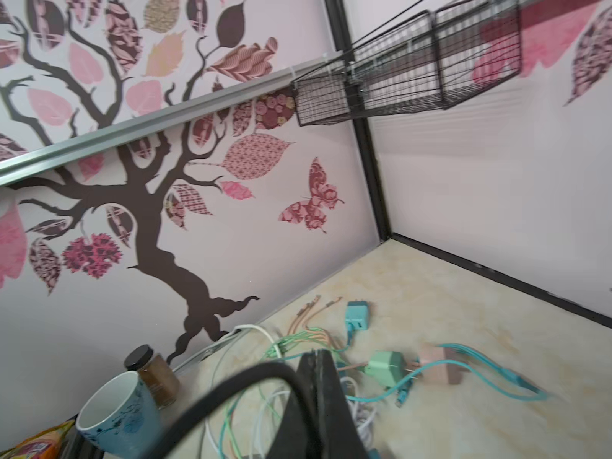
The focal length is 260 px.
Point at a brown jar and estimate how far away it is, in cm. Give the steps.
Pixel: (151, 367)
Edge pixels: (134, 350), (175, 399)
Size in pixels = √((175 - 134)² + (399 - 350)²) = 64 px
Actual size ≈ 11.3 cm
Distance from the camera = focal length × actual size / size in pixels = 260 × 11.3 / 64 = 45.9 cm
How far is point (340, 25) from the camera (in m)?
0.580
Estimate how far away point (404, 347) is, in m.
0.420
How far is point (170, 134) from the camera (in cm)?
50.2
